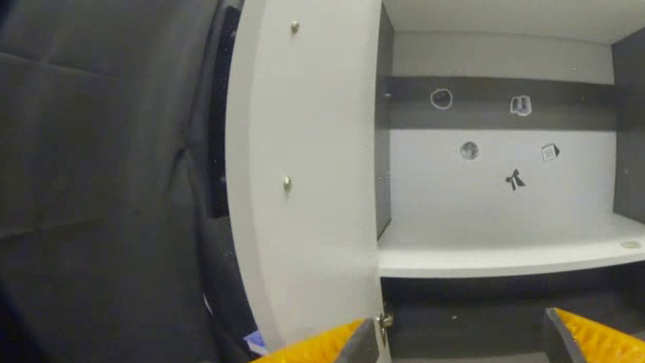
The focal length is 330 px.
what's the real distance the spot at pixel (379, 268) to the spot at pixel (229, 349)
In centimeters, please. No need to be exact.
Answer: Somewhere around 106 centimeters.
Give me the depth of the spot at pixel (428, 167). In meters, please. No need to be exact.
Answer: Roughly 0.61 meters from the viewpoint.
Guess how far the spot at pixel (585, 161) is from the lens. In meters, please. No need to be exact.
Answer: Somewhere near 0.49 meters.
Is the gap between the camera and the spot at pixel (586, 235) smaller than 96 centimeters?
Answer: yes
